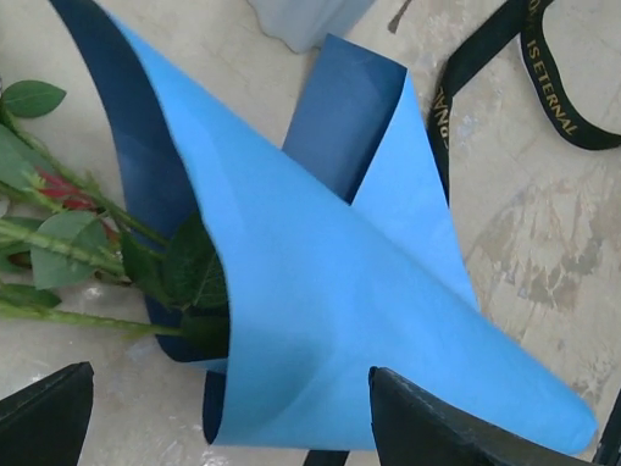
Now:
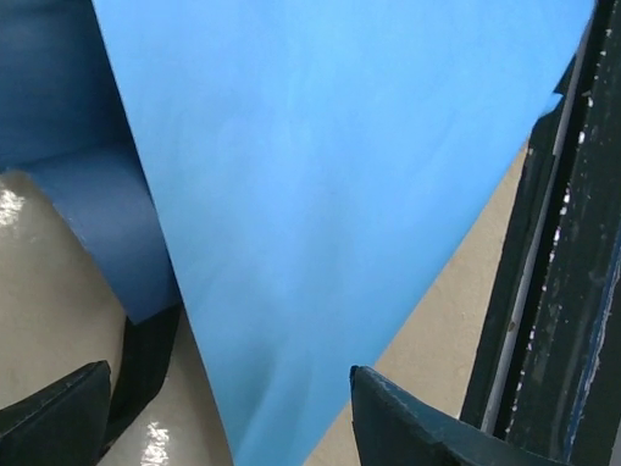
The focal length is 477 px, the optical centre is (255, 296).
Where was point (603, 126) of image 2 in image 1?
out of view
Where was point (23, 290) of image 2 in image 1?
out of view
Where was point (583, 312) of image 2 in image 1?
out of view
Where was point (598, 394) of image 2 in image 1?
out of view
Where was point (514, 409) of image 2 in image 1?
out of view
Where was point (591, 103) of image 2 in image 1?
out of view
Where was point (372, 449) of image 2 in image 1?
on the gripper
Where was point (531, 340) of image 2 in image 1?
out of view
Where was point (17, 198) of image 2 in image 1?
hidden
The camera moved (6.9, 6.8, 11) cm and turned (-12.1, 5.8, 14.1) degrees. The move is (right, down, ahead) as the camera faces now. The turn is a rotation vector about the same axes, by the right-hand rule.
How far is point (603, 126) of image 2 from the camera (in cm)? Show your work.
Same point in image 1: out of view, so can't triangulate
Estimated depth ≈ 31.5 cm
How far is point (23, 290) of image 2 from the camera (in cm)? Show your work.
Same point in image 1: out of view, so can't triangulate
Estimated depth ≈ 19.3 cm
